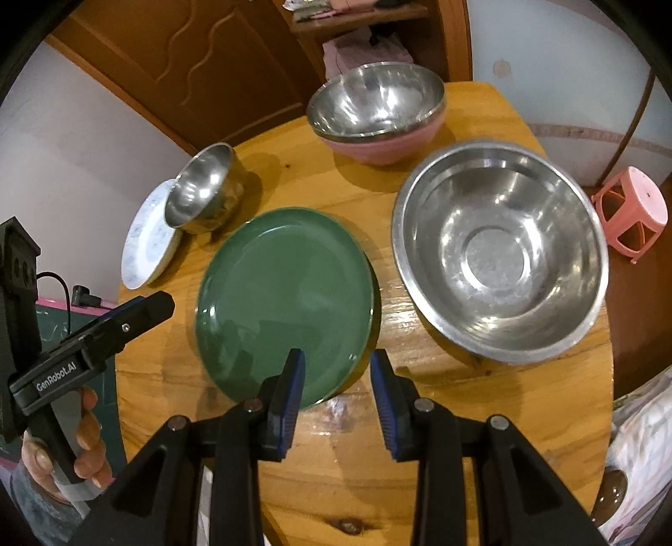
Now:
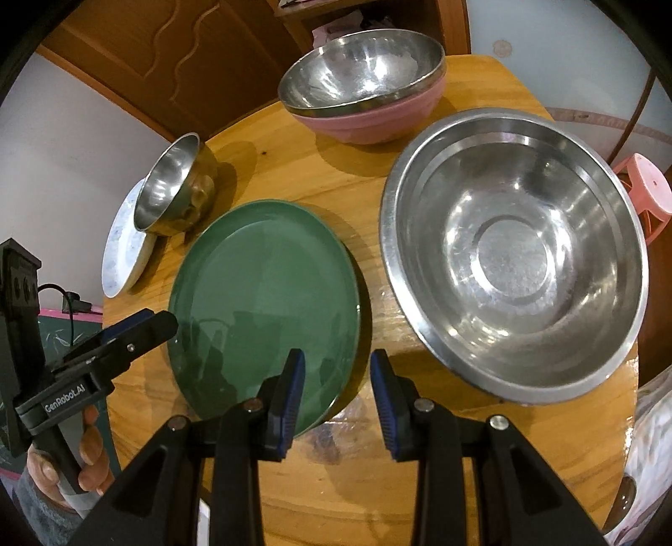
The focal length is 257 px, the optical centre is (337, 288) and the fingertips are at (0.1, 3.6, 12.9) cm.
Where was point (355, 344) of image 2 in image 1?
[368, 326]
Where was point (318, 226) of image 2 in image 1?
[339, 231]
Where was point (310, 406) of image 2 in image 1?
[323, 382]
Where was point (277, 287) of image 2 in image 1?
[299, 284]
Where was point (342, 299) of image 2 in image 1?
[358, 289]
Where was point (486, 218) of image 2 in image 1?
[474, 227]
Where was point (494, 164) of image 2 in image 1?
[480, 184]
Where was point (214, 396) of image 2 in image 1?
[237, 380]
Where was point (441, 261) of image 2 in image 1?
[437, 262]
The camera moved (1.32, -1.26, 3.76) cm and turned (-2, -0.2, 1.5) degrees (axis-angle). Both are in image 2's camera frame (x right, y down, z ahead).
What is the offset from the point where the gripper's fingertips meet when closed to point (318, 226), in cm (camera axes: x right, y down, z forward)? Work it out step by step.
Match in image 1: (339, 231)
Lens distortion: small
Corrected for the turn = (339, 231) rotated by (2, 0.2, -1.5) degrees = (338, 221)
Disparity in x = 338 − 318 = 20 px
Pixels from centre = 338 − 337 = 1 px
Depth = (focal length × move right − pixels from centre × move ahead) ÷ disparity = (257 × 1.32 − 1 × 3.76) ÷ 20 = (339.24 − 3.76) ÷ 20 = 335.48 ÷ 20 = 16.8 cm
Right of the camera = (x − centre x) × depth ÷ focal length = (318 − 337) × 16.8 ÷ 257 = -1.2 cm
Down from the camera = (y − centre y) × depth ÷ focal length = (226 − 288) × 16.8 ÷ 257 = -4.1 cm
From the fingertips = (right, down, depth) − fingertips = (-1.2, -4.1, 16.8) − (0.1, 3.6, 12.9) = (-1.3, -7.7, 3.9) cm
Between the fingers? no
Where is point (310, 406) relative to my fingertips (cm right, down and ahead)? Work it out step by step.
Match in image 1: (323, 382)
Lens distortion: too large to triangulate
Depth by eye ≈ 14.4 cm
Right of the camera ≈ -1.6 cm
Down from the camera ≈ 7.2 cm
From the fingertips = (right, down, depth) − fingertips = (-1.6, 7.2, 14.4) − (0.1, 3.6, 12.9) = (-1.7, 3.6, 1.5) cm
Between the fingers? no
